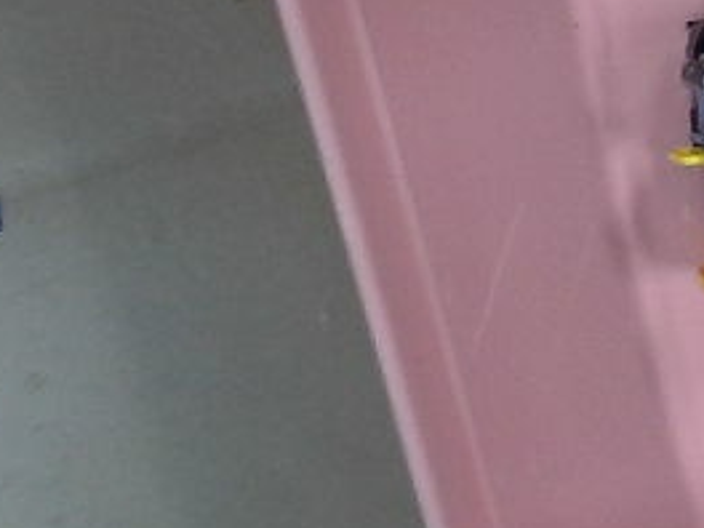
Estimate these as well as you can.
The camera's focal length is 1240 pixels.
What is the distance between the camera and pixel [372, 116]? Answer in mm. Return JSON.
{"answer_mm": 344}
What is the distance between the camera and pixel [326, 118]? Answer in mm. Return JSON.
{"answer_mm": 243}
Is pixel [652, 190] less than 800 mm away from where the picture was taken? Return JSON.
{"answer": true}
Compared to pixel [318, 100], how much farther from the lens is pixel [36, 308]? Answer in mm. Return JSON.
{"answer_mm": 127}
